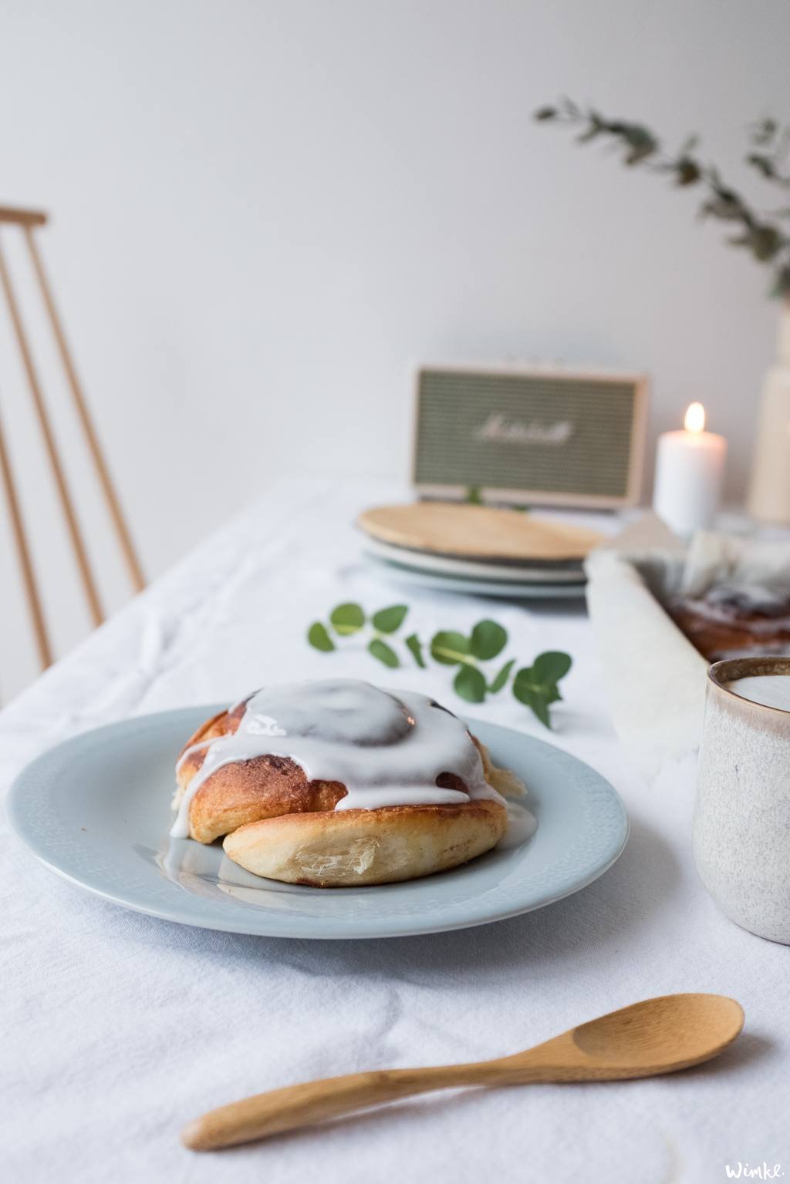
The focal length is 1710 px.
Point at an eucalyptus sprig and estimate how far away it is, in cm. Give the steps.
Pixel: (451, 655)
Opposite edges: (314, 622), (558, 686)
Span in the image = √((558 - 314)² + (686 - 622)²) = 252 px
Physical span ≈ 15.3 cm
Depth = focal length · physical span / span in the image = 1710 · 15.3 / 252 = 103.8 cm
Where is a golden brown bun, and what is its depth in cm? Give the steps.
Pixel: (323, 834)
Opposite edges: (177, 801), (497, 841)
Span in the image = √((497 - 177)² + (841 - 801)²) = 322 px
Physical span ≈ 13.6 cm
Depth = focal length · physical span / span in the image = 1710 · 13.6 / 322 = 72.2 cm
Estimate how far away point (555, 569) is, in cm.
121.6
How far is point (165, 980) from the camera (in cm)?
68.4
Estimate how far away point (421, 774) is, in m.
0.736
